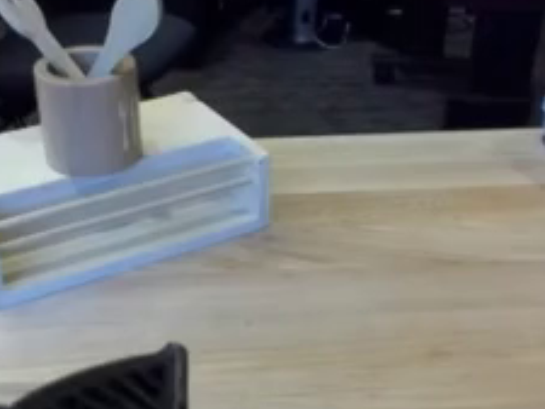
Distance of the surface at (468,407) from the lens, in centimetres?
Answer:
Somewhere near 42.7cm.
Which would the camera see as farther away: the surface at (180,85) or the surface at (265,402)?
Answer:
I'd go with the surface at (180,85).
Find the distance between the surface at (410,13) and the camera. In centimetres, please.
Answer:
Estimated at 318.8cm.
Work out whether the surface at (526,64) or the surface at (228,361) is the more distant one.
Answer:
the surface at (526,64)
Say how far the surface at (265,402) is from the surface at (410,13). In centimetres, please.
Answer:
Straight line: 290.2cm.
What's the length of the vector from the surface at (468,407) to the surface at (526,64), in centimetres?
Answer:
Just about 126.3cm.
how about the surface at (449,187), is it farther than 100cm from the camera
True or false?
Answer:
false
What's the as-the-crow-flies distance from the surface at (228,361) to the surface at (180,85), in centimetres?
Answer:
About 264.6cm.
